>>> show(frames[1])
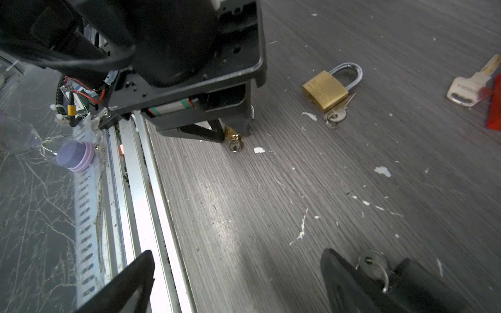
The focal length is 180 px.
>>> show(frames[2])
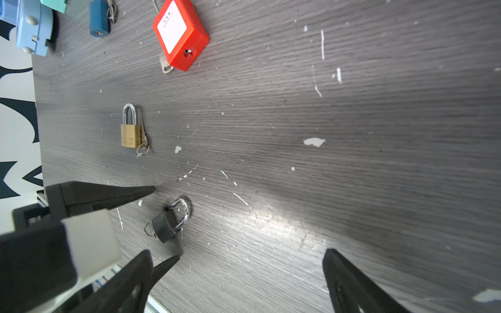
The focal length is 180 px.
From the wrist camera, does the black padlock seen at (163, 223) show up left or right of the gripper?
Left

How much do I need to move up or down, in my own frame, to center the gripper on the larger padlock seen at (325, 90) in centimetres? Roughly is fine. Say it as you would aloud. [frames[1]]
Up: seven centimetres

